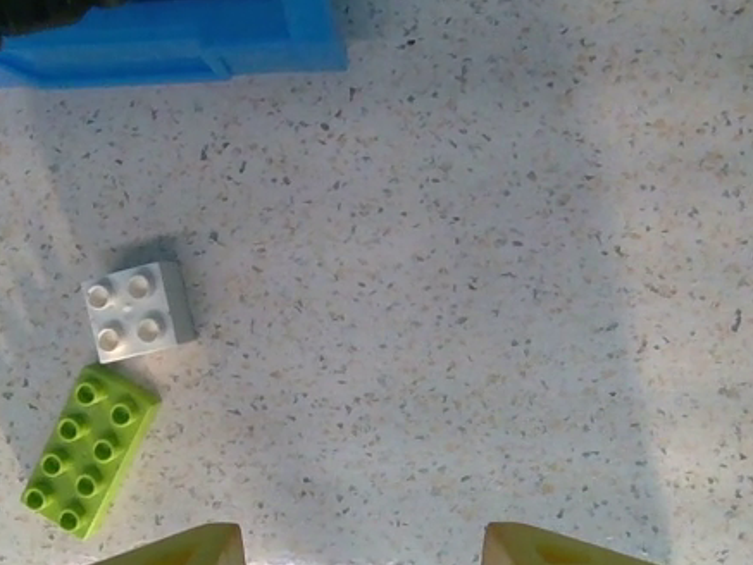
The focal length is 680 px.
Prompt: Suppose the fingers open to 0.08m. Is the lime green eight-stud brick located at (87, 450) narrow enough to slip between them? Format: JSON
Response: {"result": true}

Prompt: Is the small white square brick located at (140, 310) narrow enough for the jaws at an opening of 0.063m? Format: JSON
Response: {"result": true}

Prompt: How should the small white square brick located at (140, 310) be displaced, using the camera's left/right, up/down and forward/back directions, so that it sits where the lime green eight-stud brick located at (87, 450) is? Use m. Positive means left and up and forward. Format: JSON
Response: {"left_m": 0.026, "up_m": -0.054, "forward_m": 0.017}

